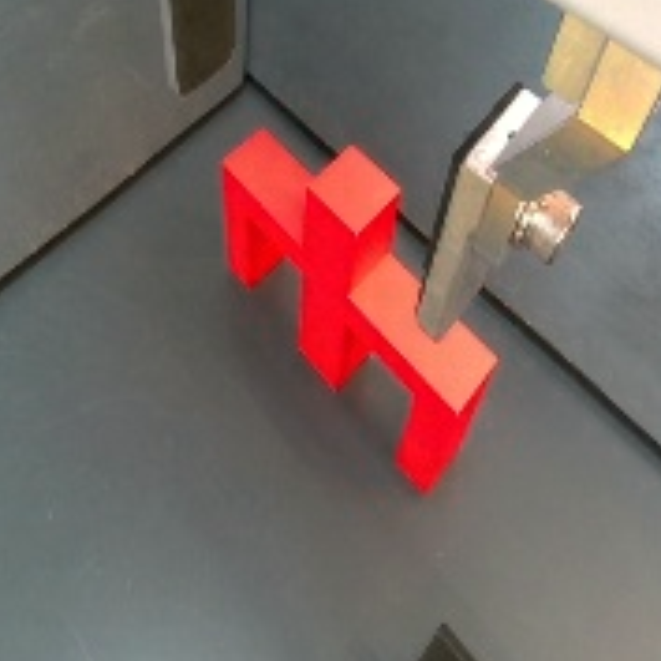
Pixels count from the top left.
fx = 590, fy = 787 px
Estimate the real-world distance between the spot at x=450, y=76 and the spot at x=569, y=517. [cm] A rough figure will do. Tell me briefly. It comes to 20 cm.
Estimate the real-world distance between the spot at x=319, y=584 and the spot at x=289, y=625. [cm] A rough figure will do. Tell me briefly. It comes to 2 cm.
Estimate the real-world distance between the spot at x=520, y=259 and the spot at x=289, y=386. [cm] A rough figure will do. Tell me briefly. It comes to 15 cm.
